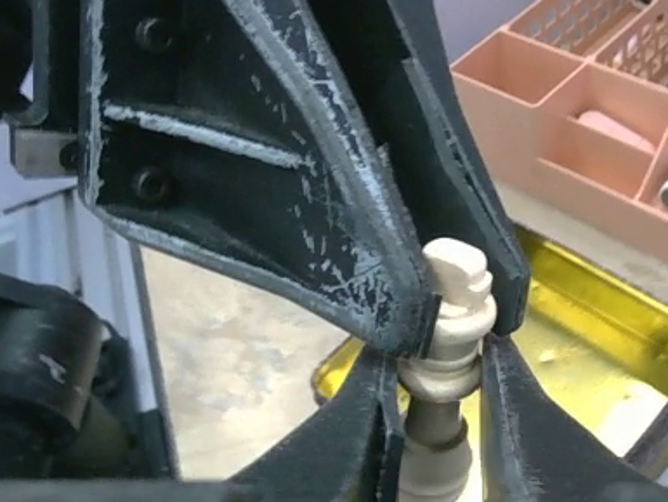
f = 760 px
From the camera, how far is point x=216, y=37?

It's roughly 146 millimetres from the lens.

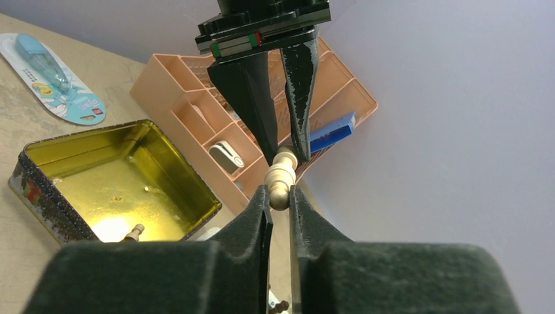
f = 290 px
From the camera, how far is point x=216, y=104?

It's roughly 516 millimetres from the lens.

